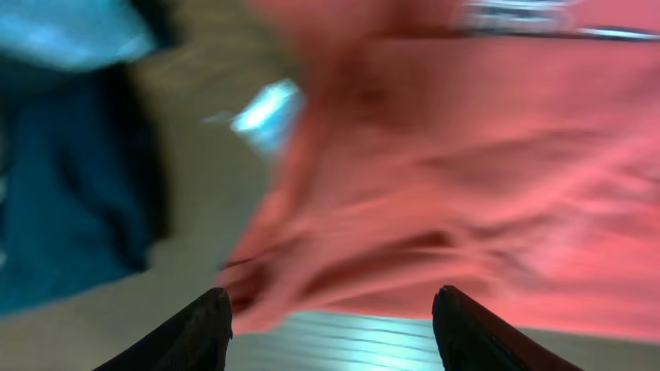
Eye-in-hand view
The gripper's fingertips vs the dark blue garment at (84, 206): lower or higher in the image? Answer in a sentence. In the image, the gripper's fingertips appear lower than the dark blue garment at (84, 206).
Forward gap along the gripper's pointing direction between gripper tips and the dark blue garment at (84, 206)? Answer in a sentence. The approach depth from the fingertips to the dark blue garment is about 7.1cm.
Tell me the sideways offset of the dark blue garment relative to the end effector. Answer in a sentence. Centering the tool tip on the dark blue garment calls for a sideways translation of 12.2cm left.
